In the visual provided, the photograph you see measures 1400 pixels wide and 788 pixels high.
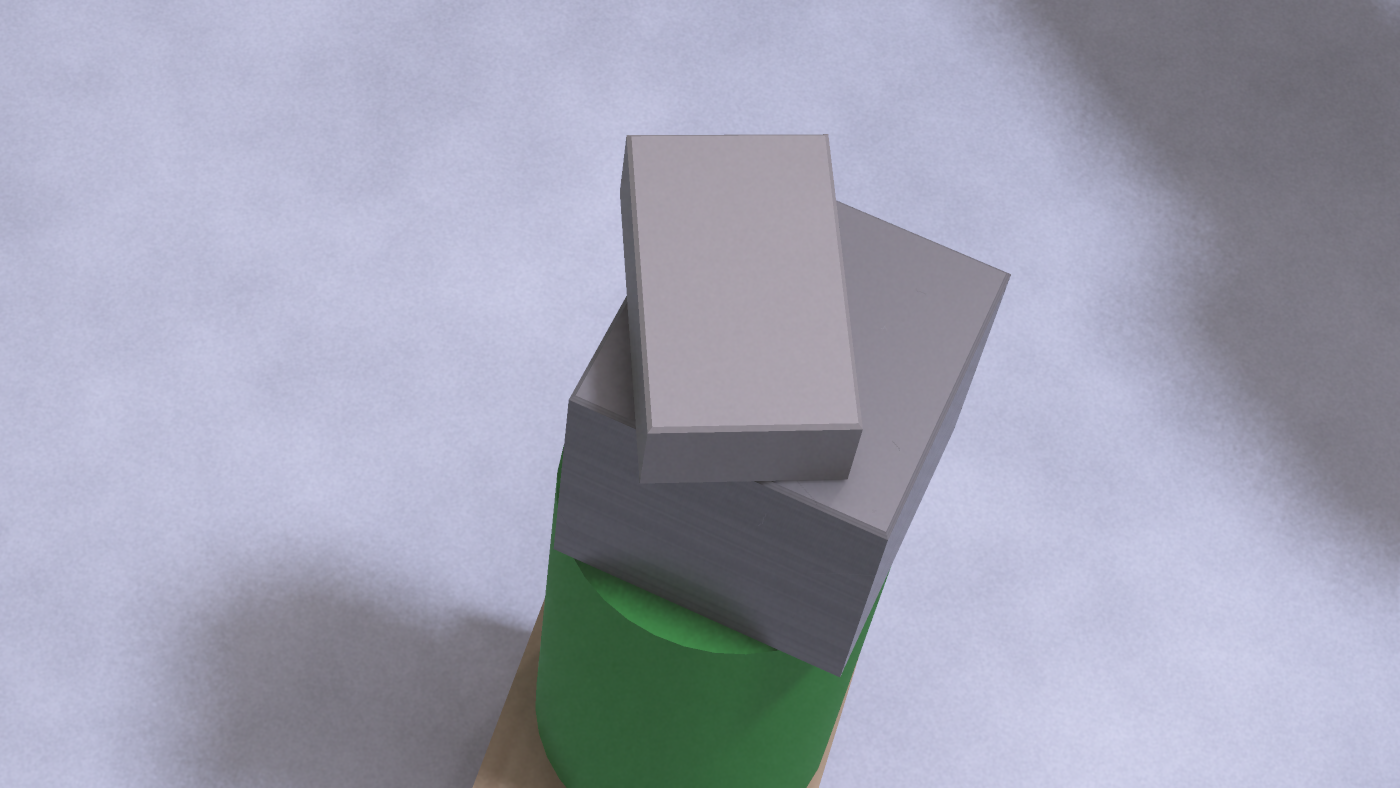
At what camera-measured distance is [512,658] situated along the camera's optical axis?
463 millimetres

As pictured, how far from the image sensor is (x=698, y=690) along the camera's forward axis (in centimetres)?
34.5

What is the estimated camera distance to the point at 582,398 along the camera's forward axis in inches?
11.96

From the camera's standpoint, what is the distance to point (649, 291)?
0.973 ft

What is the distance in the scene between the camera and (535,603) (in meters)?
0.469

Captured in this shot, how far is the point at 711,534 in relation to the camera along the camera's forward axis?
0.316m

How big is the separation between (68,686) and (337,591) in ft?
0.162

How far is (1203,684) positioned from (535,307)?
0.472 feet

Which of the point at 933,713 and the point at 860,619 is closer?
the point at 860,619

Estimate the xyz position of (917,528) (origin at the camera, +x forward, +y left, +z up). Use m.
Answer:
(0.484, -0.040, -0.025)

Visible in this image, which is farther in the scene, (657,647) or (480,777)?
(480,777)

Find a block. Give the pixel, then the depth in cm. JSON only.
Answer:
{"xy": [737, 309], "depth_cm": 29.7}

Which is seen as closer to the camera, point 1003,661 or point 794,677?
point 794,677

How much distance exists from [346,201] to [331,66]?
33mm

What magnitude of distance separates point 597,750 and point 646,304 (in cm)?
10.2

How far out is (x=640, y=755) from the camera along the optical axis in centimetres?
36.9

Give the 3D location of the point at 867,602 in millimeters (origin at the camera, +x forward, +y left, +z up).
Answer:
(317, -20, -25)

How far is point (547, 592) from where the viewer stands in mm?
367
